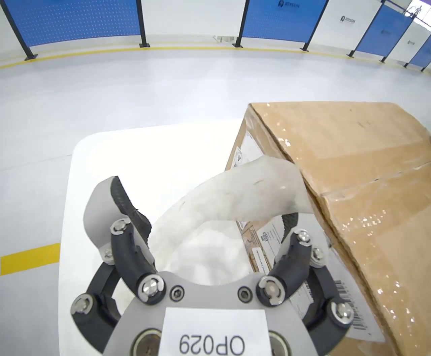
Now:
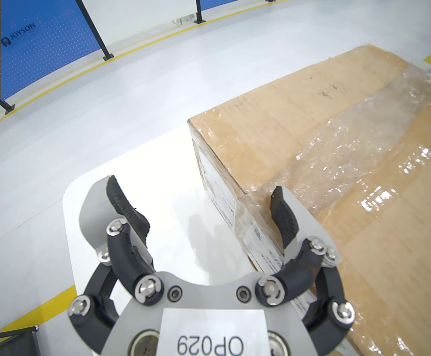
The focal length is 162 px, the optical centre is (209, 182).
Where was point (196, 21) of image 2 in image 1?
[234, 44]
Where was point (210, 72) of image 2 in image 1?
[235, 92]
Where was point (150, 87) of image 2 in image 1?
[176, 85]
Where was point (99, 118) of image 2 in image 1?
[117, 96]
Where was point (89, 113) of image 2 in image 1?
[108, 88]
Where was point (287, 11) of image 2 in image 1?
[316, 64]
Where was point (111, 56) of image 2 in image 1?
[148, 45]
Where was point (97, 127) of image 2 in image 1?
[112, 104]
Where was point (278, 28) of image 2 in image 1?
[305, 75]
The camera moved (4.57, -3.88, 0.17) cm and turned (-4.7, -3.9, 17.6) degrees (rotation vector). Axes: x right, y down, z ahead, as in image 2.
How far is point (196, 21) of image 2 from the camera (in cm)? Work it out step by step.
Same point in image 1: (234, 44)
Lens distortion: too large to triangulate
Depth: about 227.0 cm
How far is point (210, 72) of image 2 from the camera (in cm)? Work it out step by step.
Same point in image 1: (235, 92)
Lens distortion: small
With the camera's turn undone = (235, 92) rotated by (4.7, 3.9, -17.6) degrees = (215, 67)
Disparity in x = 215 - 210 = 5 px, too small to triangulate
Depth: about 159.5 cm
